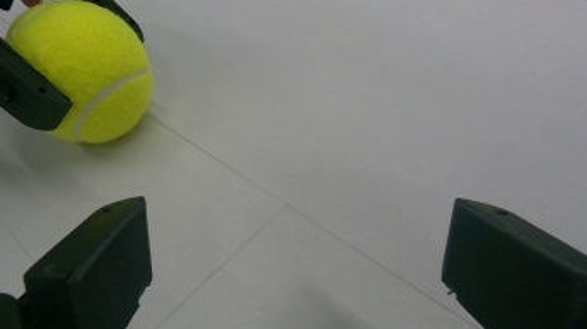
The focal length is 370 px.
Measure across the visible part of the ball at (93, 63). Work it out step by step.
Real size ≈ 4.6 cm
Edges: (53, 83), (141, 40)
Apparent size = √((141 - 53)² + (83 - 40)²) = 98 px
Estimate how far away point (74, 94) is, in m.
0.159
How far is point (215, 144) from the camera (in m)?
0.198
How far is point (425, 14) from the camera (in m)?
0.278
